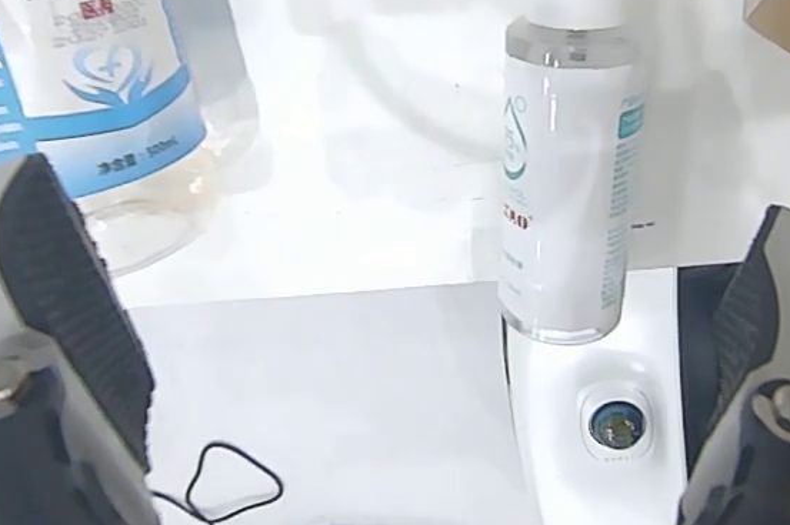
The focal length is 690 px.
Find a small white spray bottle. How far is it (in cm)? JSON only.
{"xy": [575, 64], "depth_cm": 17.3}
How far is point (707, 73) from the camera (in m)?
0.208
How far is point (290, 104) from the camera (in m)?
0.222
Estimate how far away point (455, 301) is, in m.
0.987
